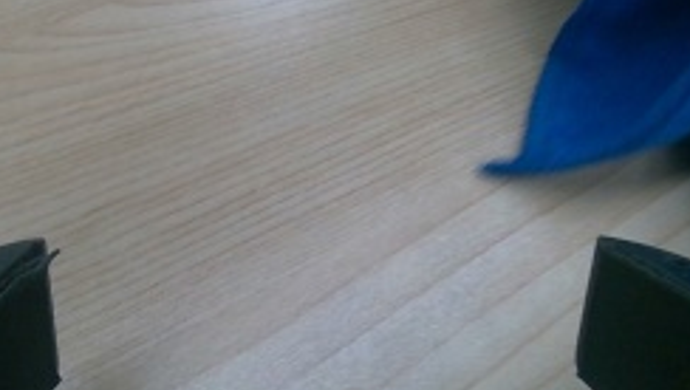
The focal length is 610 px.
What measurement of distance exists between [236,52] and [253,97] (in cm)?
1.6

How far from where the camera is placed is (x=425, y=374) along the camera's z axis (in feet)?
0.401

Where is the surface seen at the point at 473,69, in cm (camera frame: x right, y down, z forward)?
(3.3, -3.3, 17.1)

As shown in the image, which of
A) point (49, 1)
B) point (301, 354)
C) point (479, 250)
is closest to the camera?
point (301, 354)

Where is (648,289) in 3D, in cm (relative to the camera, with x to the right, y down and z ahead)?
(3.9, 1.3, 8.7)

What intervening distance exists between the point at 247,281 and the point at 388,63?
7.4 centimetres

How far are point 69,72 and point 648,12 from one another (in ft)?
0.480

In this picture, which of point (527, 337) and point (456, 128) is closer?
point (527, 337)

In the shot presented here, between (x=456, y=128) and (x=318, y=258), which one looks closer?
(x=318, y=258)

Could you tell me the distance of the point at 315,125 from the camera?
152 millimetres

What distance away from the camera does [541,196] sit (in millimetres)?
151

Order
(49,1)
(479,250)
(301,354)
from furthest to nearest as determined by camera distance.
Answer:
(49,1), (479,250), (301,354)

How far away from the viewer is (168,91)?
15.2cm

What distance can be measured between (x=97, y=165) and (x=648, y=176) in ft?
0.430

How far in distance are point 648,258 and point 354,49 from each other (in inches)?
3.92

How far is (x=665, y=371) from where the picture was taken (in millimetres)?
84

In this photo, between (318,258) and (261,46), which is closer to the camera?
(318,258)

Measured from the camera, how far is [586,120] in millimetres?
162

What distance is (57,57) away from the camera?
15.2 centimetres

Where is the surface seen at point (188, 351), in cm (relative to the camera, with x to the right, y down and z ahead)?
(-3.1, 3.1, 11.6)

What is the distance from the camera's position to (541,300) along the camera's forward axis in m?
0.136

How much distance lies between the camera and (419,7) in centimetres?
18.2

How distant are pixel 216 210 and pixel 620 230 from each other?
0.091 metres
